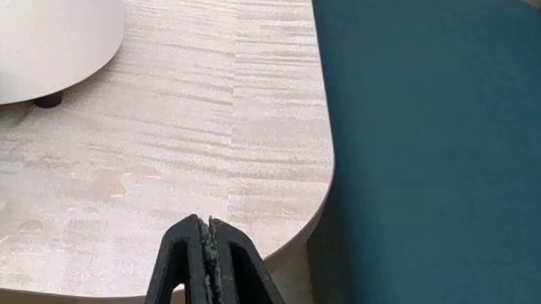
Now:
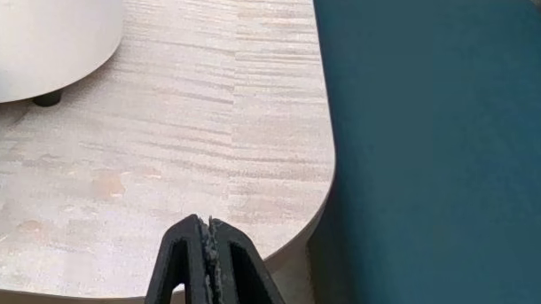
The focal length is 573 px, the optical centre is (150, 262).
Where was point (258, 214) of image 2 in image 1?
[257, 215]
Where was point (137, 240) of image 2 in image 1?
[137, 240]
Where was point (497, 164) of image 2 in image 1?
[495, 166]
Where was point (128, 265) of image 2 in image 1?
[128, 264]
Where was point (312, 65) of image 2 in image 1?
[311, 67]
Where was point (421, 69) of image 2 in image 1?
[420, 72]
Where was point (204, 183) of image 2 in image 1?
[204, 183]
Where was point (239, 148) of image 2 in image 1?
[239, 149]
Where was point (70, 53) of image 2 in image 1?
[71, 55]
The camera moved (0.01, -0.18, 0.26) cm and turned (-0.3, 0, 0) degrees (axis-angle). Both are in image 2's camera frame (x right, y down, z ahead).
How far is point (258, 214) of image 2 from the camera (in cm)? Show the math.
Match in image 1: (257, 215)
Lens distortion: small
Corrected for the turn = (257, 215) rotated by (0.3, 0, 0) degrees = (257, 212)
Parallax in y = 212 - 214 = -2 px, too small to triangulate
Estimated depth: about 33.6 cm
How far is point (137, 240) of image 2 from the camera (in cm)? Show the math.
Match in image 1: (137, 240)
Lens distortion: small
Corrected for the turn = (137, 240) rotated by (0.3, 0, 0) degrees = (137, 237)
Parallax in y = 237 - 240 = -3 px, too small to triangulate
Estimated depth: about 32.0 cm
